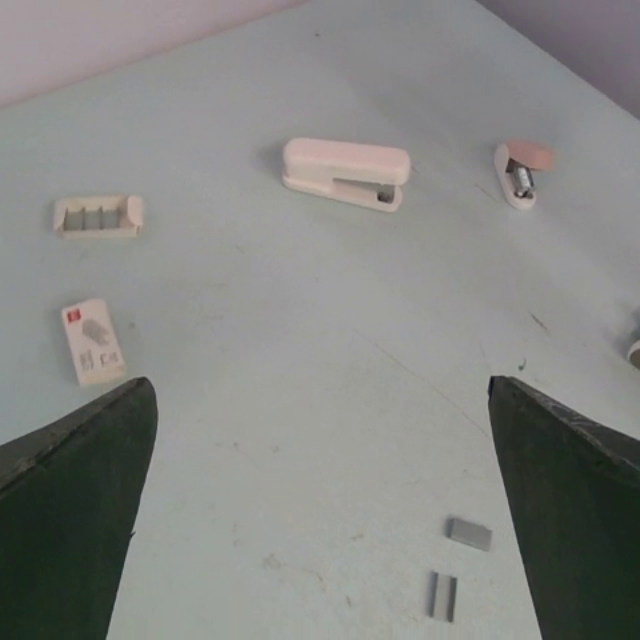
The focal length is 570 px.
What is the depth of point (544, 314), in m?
0.475
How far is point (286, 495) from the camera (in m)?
0.367
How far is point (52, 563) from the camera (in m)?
0.093
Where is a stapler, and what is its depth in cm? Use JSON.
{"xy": [347, 172], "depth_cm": 46.9}
